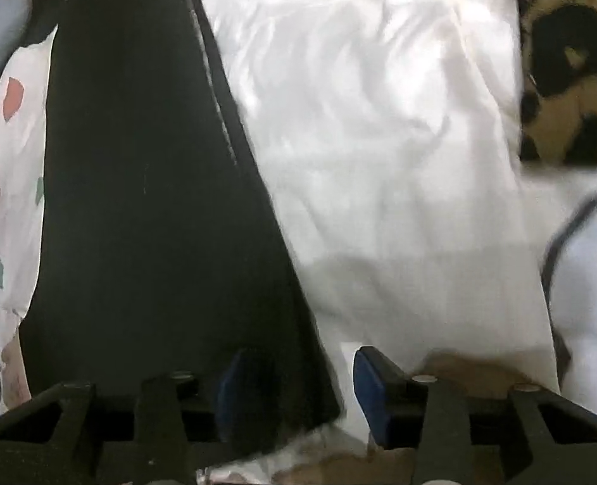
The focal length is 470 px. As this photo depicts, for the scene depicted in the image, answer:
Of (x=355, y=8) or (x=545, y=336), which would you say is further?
(x=355, y=8)

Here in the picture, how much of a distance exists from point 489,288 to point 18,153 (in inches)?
28.82

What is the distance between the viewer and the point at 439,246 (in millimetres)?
131

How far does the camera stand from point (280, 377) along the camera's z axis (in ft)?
0.53

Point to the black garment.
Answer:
(148, 207)

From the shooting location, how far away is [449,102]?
0.14 metres

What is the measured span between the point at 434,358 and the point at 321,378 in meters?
0.04

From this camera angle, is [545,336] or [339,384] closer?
[545,336]

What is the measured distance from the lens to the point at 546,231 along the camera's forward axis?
0.11 metres

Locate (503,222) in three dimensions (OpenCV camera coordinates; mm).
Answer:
(55, -5, 117)

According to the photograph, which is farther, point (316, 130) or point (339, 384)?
point (316, 130)

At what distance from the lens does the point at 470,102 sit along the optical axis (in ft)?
0.42

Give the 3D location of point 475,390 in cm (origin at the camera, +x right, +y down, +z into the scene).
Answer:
(4.9, 4.1, 12.0)

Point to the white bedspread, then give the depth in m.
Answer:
[363,68], 0.166 m

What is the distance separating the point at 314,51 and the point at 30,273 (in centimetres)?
49.4

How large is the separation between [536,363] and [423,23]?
0.12m

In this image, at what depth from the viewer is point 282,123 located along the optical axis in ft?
0.65

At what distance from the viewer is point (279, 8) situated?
0.743 ft

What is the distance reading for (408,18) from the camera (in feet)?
0.51
